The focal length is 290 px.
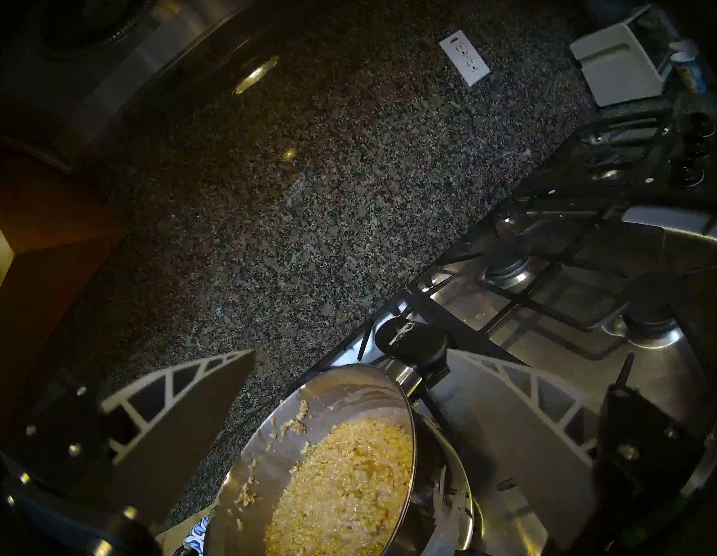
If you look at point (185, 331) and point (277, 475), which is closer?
point (277, 475)

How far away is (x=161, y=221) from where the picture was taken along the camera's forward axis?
0.491 meters

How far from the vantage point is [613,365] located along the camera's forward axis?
227mm

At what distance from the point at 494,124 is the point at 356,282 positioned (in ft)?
1.505

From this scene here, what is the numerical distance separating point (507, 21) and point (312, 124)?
530 mm

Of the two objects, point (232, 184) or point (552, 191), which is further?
point (232, 184)

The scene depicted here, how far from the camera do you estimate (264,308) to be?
568 mm

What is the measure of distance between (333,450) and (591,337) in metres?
0.284

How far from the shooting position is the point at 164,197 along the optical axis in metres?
0.484

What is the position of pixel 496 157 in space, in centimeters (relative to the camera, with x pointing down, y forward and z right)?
(-26.7, 59.8, 30.5)

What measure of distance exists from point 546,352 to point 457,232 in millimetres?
373

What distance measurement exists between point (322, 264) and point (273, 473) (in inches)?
15.14

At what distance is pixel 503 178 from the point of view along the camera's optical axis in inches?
24.10

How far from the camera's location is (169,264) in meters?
0.511

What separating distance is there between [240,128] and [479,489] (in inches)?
24.35

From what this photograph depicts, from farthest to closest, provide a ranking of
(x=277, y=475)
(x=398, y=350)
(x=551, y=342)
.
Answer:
(x=551, y=342)
(x=277, y=475)
(x=398, y=350)

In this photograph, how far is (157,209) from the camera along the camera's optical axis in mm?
485

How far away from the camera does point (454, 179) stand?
23.26 inches

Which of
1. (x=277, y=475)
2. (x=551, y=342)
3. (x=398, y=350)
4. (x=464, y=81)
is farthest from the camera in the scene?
(x=464, y=81)

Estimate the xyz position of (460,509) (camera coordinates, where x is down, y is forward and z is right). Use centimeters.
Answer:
(14.1, 15.1, 6.3)

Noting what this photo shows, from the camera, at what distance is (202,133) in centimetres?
47.3

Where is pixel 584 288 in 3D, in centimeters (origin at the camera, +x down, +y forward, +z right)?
(1.1, 28.2, 24.6)
